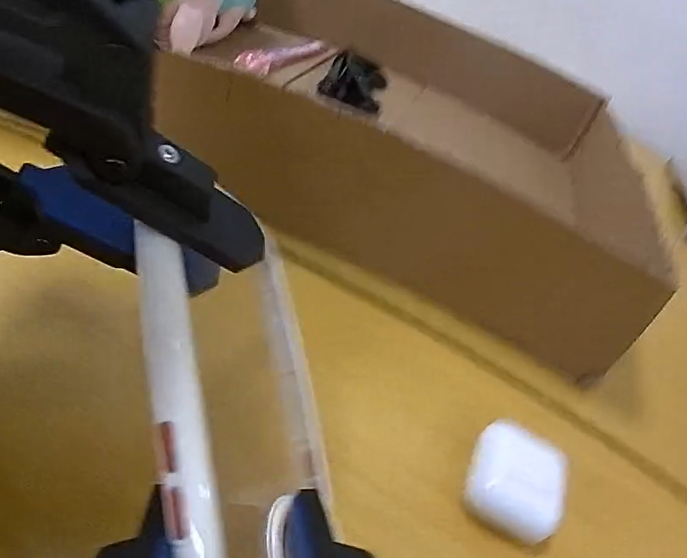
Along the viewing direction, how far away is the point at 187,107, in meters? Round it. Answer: 0.22 meters
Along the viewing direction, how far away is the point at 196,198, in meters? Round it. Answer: 0.12 meters
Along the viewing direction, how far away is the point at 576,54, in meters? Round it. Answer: 0.81 meters
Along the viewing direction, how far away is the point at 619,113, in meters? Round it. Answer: 0.83 meters
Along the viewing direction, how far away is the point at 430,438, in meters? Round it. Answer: 0.20 meters
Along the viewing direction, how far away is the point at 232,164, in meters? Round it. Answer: 0.24 meters
